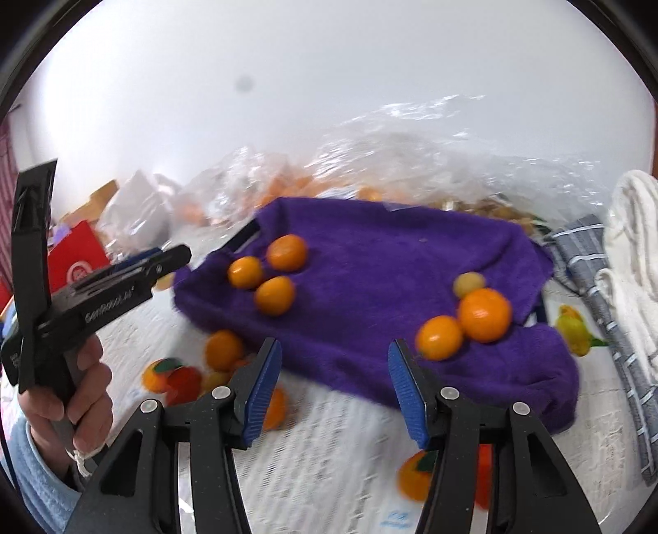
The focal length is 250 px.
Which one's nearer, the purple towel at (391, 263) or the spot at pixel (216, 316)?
The spot at pixel (216, 316).
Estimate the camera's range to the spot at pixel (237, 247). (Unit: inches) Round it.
About 11 in.
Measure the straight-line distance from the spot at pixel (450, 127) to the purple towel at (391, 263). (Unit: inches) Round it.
About 8 in.
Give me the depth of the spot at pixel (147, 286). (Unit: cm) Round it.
About 12 cm.
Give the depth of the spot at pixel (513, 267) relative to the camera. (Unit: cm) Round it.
About 21 cm.
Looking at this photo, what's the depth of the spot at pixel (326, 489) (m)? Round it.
About 0.12 m.
